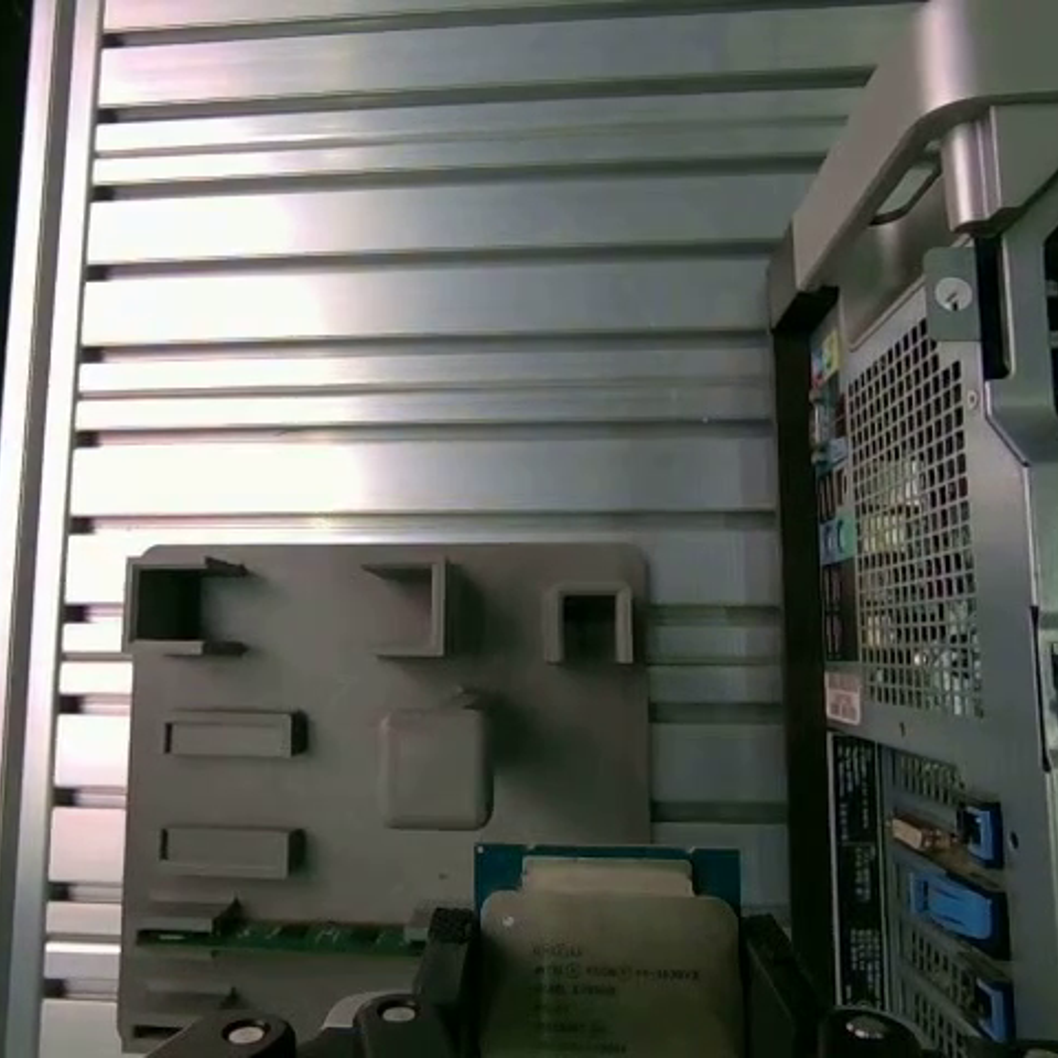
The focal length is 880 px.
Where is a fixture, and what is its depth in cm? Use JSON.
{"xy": [389, 752], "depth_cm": 22.1}
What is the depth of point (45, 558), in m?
0.388
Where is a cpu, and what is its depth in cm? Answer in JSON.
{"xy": [607, 951], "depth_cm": 14.1}
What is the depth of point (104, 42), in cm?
42.0
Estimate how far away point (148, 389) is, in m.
0.396
